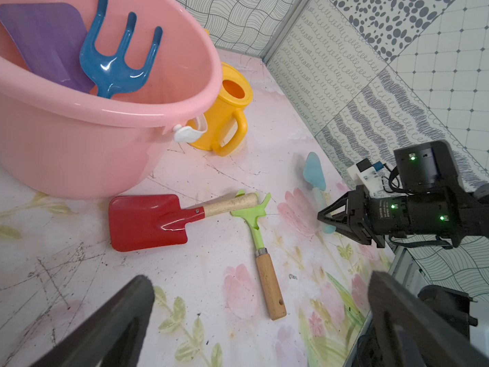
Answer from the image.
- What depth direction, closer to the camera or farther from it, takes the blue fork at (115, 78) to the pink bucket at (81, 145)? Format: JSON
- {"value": "closer"}
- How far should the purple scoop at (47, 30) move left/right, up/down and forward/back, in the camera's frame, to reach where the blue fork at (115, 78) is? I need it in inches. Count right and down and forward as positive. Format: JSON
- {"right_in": 2.0, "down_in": 1.4, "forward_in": 1.3}
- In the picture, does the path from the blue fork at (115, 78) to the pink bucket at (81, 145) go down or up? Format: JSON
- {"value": "down"}
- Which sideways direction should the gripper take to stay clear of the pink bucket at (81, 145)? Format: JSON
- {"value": "right"}
